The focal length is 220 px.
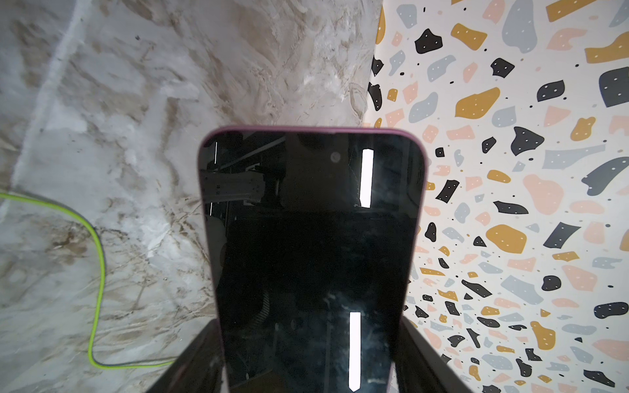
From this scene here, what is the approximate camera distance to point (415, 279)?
0.62 meters

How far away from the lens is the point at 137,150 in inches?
6.62

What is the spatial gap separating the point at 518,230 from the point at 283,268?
52.8cm

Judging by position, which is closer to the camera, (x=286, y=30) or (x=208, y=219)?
(x=208, y=219)

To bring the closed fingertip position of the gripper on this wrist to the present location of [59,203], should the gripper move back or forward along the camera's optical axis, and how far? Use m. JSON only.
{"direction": "forward", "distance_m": 0.050}

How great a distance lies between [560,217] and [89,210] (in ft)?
2.03

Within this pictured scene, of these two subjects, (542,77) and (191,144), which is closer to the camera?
(191,144)

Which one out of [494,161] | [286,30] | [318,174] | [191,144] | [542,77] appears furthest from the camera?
[494,161]

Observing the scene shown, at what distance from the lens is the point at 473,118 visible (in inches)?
15.06

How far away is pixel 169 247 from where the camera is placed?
8.69 inches

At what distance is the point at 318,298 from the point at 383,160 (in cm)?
4.9

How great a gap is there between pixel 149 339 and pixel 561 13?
620 millimetres

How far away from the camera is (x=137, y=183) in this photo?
0.18 metres

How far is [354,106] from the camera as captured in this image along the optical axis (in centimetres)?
41.0

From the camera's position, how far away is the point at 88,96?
0.14 metres

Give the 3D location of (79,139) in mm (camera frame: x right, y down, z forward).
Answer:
(-148, -40, 141)

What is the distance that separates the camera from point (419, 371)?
6.9 cm

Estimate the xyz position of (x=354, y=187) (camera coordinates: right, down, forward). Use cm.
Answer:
(1.3, -0.5, 6.8)

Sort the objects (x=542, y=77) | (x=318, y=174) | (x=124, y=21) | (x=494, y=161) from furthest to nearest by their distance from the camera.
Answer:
(x=494, y=161)
(x=542, y=77)
(x=124, y=21)
(x=318, y=174)

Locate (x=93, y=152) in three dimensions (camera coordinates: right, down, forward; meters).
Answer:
(-0.146, -0.033, 0.149)

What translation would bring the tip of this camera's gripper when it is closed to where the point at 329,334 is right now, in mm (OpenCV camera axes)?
(7, -5, -13)

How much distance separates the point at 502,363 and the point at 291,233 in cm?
79.8

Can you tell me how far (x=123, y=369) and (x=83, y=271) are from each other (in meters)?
0.13

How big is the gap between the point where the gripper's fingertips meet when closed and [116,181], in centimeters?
17.5

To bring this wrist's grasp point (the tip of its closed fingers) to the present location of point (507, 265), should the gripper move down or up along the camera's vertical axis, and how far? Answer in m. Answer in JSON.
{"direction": "down", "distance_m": 0.067}

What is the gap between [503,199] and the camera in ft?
1.34

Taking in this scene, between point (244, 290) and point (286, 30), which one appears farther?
point (286, 30)
